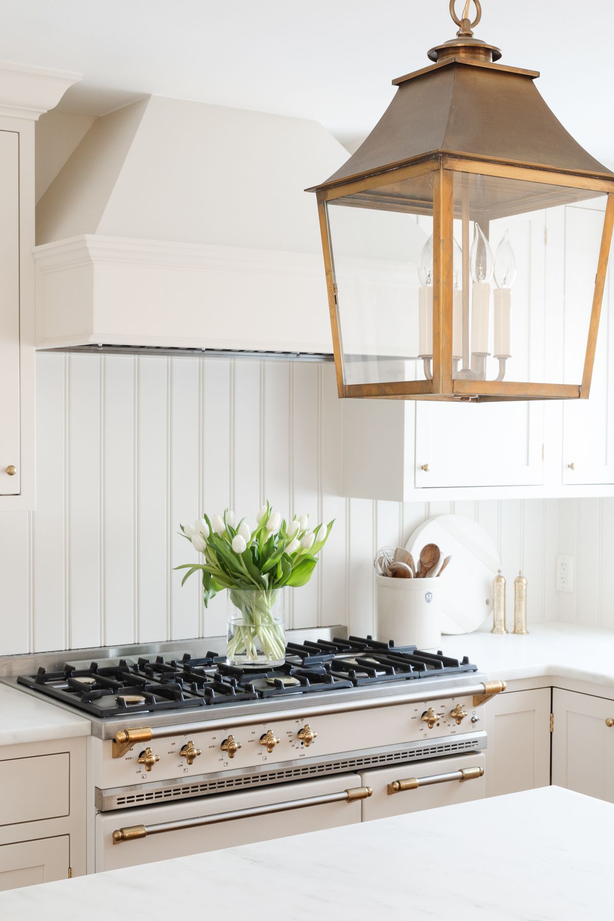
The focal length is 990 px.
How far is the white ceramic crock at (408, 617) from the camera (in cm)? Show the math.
Edges: (417, 577), (417, 648)
Physical size across the view: about 23.2 cm
Size in the image = 648 - 577 = 71 px
Depth = focal length * physical size / size in the image = 990 * 23.2 / 71 = 323.5 cm
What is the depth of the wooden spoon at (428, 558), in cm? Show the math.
Edges: (432, 543), (426, 577)
Physical size across the view: about 11.6 cm
Size in the image = sqrt((432 - 426)^2 + (577 - 543)^2) = 35 px
Depth = focal length * physical size / size in the image = 990 * 11.6 / 35 = 328.1 cm
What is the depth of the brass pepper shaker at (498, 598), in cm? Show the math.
Edges: (500, 569), (500, 634)
Physical size across the view: about 24.0 cm
Size in the image = 634 - 569 = 65 px
Depth = focal length * physical size / size in the image = 990 * 24.0 / 65 = 365.5 cm
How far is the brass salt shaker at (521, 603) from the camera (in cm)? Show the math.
Edges: (520, 571), (520, 634)
Physical size across the view: about 23.6 cm
Size in the image = 634 - 571 = 63 px
Depth = focal length * physical size / size in the image = 990 * 23.6 / 63 = 370.9 cm
